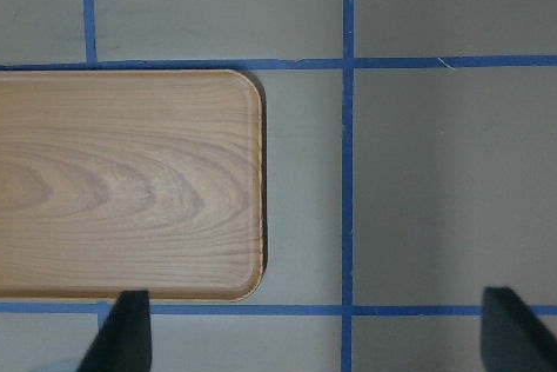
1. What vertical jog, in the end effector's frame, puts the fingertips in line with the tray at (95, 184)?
down 0.060 m
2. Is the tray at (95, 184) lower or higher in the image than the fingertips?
higher
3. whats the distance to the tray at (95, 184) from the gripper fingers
0.414 m
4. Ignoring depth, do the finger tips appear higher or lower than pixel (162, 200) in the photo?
lower
